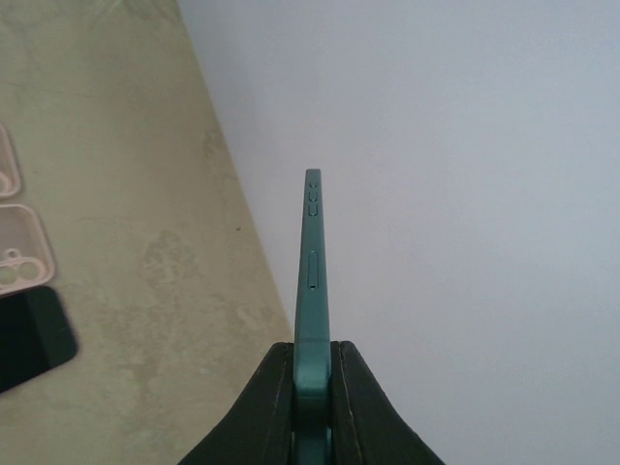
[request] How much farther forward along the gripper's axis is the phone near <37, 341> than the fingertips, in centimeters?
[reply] ~16.5 cm
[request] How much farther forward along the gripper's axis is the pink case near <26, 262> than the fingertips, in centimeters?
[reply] ~21.1 cm
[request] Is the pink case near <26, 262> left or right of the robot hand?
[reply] Left
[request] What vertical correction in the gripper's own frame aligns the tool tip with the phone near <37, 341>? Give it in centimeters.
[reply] 14.7 cm down
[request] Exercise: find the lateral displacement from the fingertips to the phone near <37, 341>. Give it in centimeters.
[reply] 22.9 cm to the left
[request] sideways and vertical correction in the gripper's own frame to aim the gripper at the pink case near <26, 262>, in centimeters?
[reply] 25.4 cm to the left, then 9.9 cm down
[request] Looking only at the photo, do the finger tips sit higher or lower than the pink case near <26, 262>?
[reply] Lower
